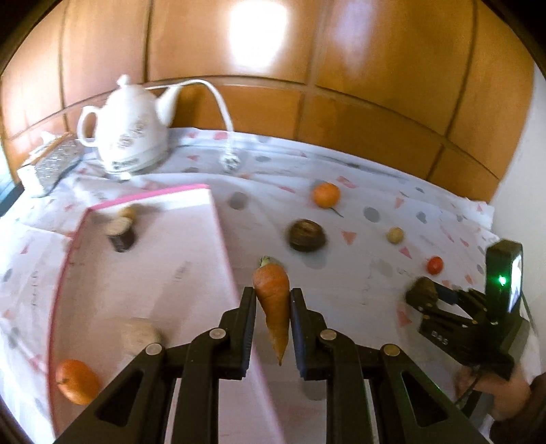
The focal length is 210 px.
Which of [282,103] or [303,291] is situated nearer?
[303,291]

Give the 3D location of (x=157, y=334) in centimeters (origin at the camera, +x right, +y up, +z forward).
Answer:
(-8.5, -7.2, 12.7)

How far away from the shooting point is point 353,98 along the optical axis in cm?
35.3

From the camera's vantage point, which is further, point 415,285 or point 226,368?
point 415,285

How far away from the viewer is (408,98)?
0.318 metres

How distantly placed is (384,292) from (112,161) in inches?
18.48

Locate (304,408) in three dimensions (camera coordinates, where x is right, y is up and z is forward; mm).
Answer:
(26, -133, 122)

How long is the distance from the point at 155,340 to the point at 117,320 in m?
0.061

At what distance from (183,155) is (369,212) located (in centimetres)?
36.6

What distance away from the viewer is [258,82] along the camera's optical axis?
0.348 m

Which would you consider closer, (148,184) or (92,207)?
(92,207)

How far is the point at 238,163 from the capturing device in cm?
35.0

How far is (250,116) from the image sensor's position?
401mm

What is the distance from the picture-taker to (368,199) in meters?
0.334

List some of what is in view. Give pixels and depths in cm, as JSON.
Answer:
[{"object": "tapered orange carrot", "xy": [273, 303], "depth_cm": 11.1}, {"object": "pink-rimmed tray", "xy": [190, 239], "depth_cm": 22.5}]

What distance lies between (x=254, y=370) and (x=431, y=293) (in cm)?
22.4

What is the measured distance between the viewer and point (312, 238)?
23.2cm

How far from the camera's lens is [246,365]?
0.231 ft
